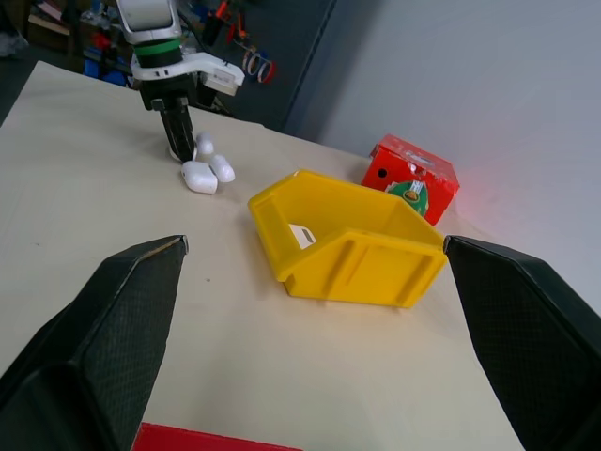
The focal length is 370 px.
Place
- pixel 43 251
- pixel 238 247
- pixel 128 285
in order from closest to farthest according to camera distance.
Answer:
pixel 128 285 < pixel 43 251 < pixel 238 247

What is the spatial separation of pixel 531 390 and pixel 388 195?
1.216ft

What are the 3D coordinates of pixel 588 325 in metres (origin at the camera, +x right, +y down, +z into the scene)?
(0.047, 0.016, 0.059)

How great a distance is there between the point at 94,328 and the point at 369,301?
0.323m

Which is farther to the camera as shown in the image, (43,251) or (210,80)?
(210,80)

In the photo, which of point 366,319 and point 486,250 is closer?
point 486,250

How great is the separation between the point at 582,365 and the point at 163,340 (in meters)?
0.079

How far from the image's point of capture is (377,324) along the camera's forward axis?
14.11 inches

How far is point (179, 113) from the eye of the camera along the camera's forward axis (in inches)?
16.10

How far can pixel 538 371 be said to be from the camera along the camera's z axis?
64 mm

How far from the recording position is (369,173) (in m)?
0.664

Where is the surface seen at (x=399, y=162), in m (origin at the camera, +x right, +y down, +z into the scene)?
(0.178, -0.107, 0.634)

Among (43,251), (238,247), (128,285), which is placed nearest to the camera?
(128,285)

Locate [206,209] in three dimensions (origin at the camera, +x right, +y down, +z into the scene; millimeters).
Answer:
(-99, -16, 411)

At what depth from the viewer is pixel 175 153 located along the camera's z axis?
1.450ft

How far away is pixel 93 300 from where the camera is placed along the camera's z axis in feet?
0.203

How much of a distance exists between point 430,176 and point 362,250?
38.1cm

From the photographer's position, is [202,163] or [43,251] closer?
[43,251]

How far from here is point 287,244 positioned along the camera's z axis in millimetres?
310

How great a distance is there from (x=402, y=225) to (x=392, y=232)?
1.7cm

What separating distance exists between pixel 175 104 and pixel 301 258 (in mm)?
235

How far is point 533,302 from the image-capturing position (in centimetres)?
6.6

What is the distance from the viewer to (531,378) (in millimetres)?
66
